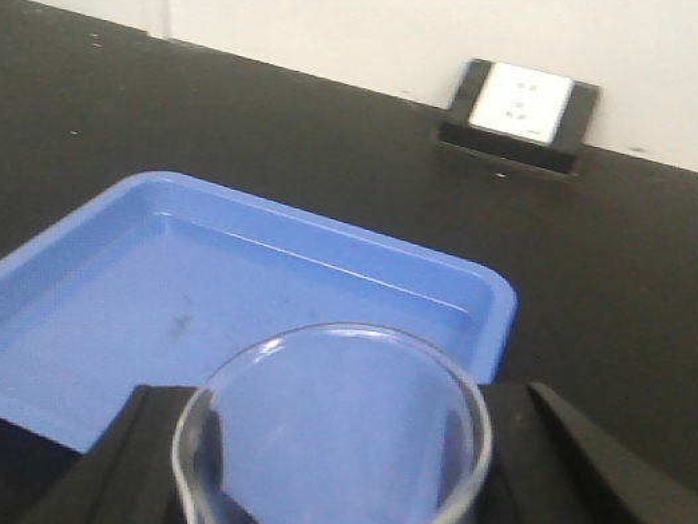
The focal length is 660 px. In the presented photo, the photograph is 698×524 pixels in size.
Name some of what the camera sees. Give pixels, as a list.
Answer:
- small clear glass beaker (332,473)

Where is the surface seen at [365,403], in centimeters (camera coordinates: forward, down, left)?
(12.9, 2.8, -0.3)

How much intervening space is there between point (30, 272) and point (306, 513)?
0.383 meters

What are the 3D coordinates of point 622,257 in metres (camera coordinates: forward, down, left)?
(0.580, -0.004, -0.236)

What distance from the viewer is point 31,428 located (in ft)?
1.119

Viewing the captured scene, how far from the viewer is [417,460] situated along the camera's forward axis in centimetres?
12.3

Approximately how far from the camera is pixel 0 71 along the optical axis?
77.9 cm

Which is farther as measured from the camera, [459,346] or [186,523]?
[459,346]

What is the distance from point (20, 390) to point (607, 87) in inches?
24.96

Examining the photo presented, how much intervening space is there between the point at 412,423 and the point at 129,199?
45.7cm

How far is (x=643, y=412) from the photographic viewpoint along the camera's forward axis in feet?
1.424

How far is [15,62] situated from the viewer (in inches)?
31.81

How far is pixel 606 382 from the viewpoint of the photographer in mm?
452

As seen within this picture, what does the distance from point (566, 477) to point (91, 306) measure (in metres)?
0.420

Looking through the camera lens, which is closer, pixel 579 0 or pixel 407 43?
pixel 579 0

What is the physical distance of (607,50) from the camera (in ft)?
2.305

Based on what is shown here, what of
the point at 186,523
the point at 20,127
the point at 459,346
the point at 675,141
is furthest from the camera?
the point at 675,141

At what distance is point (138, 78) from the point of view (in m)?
0.795
